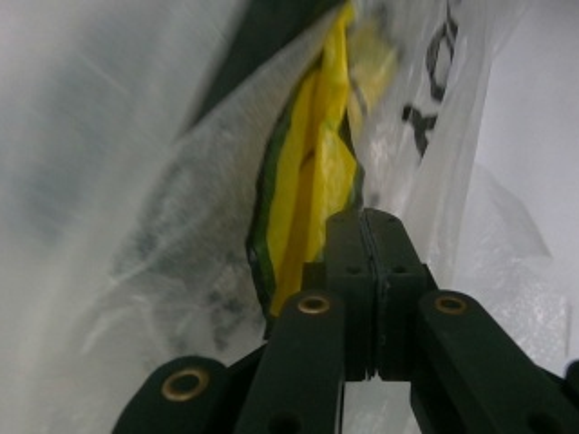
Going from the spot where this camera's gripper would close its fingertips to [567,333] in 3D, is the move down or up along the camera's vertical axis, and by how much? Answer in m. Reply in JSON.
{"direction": "down", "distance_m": 0.033}

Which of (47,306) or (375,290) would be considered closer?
(375,290)

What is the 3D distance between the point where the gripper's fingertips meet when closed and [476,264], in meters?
0.05

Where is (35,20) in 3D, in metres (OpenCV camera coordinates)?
(-0.111, -0.086, 0.181)

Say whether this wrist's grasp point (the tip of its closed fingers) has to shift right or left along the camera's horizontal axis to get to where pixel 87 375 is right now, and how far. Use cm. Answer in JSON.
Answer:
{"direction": "left", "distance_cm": 7.4}

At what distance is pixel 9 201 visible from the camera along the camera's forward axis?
0.15 m

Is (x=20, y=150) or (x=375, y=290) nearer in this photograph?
(x=375, y=290)

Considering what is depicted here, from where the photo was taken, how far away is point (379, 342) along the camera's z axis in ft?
0.25

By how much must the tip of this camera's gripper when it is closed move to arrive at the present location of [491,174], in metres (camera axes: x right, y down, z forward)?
(0.065, -0.025, 0.045)

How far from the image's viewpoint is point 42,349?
0.13m

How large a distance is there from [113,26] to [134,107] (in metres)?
0.05

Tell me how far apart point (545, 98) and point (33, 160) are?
0.22 m

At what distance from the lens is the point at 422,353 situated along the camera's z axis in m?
0.07

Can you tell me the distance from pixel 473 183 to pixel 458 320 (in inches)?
4.27

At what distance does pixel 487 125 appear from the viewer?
0.546ft

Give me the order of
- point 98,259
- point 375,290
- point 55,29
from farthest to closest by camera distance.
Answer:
point 55,29, point 98,259, point 375,290

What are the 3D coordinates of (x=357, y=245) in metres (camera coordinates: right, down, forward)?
(0.015, 0.006, 0.086)

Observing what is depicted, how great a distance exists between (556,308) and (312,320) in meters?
0.11

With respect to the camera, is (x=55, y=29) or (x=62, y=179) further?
(x=55, y=29)

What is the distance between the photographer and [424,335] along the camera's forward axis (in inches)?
2.55

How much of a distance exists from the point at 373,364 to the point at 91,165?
128 millimetres

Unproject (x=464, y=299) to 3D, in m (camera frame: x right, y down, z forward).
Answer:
(0.032, 0.015, 0.069)

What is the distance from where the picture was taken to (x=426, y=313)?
2.57 inches

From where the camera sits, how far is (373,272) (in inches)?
3.09

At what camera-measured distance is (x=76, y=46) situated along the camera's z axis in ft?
0.58

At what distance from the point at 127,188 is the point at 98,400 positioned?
7.4 cm

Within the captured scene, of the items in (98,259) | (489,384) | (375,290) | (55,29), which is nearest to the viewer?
(489,384)
